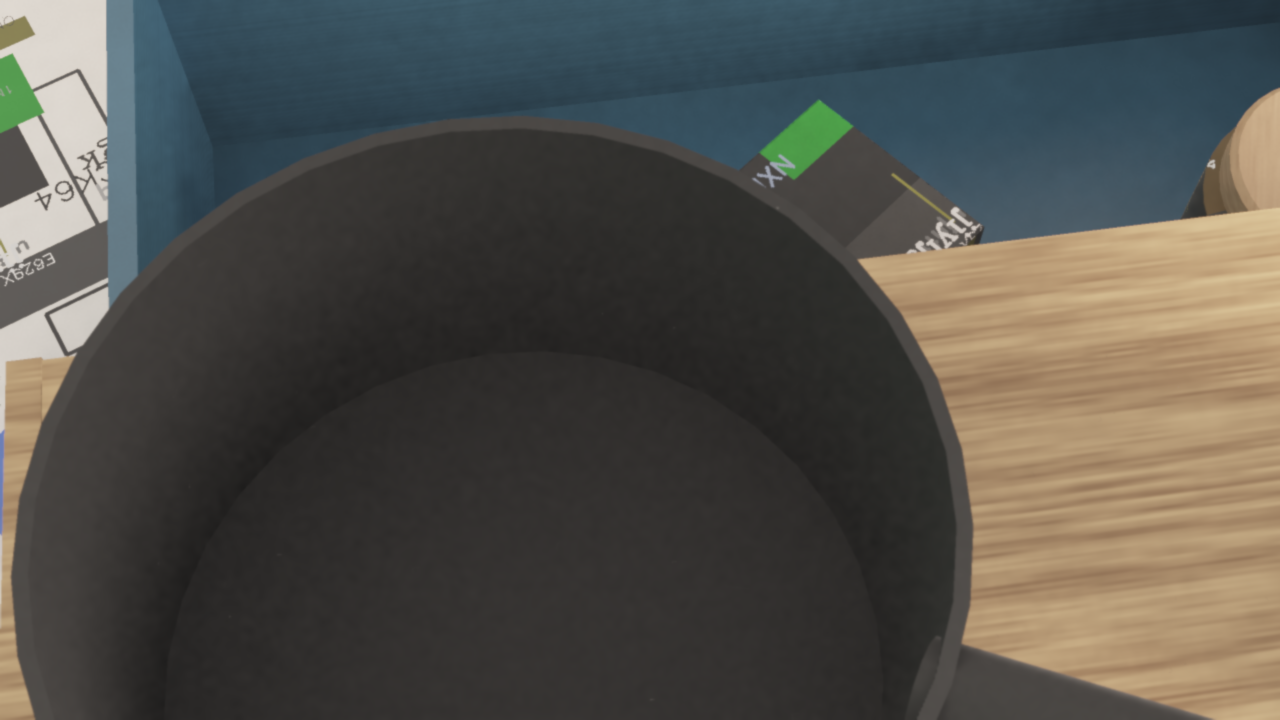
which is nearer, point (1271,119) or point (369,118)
point (1271,119)
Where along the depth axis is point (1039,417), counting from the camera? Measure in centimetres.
44.0 cm
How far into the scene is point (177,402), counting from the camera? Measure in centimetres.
38.1 cm
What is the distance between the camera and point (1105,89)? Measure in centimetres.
67.2 cm
